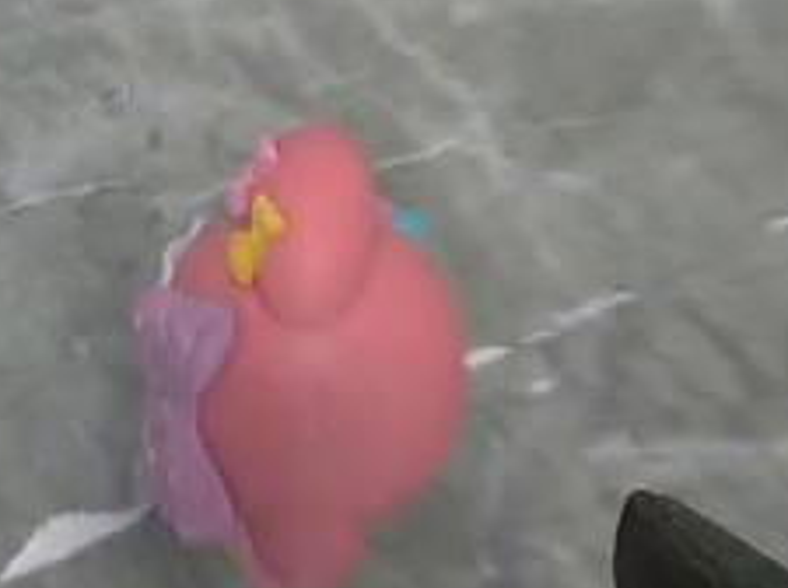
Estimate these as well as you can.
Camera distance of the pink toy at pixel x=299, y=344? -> I'd estimate 156 millimeters.
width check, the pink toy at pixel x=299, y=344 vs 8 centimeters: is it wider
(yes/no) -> No.
